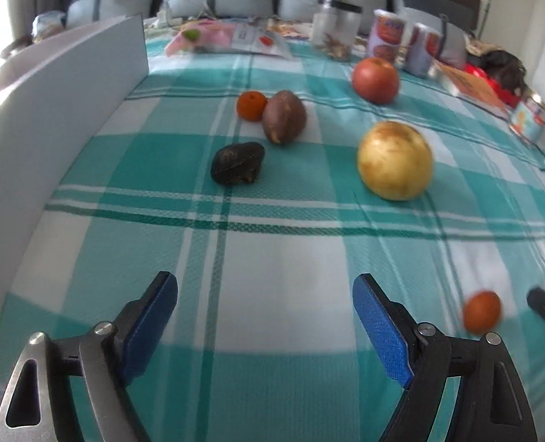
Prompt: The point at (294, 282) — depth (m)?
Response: 0.149 m

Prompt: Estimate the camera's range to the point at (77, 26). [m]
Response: 0.747 m

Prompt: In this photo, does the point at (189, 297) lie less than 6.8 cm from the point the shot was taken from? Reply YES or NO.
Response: NO

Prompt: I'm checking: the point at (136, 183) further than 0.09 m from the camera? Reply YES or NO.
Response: YES

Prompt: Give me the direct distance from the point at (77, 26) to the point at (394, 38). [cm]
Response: 145.8 cm

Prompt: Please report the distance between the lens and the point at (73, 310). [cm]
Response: 11.7 cm

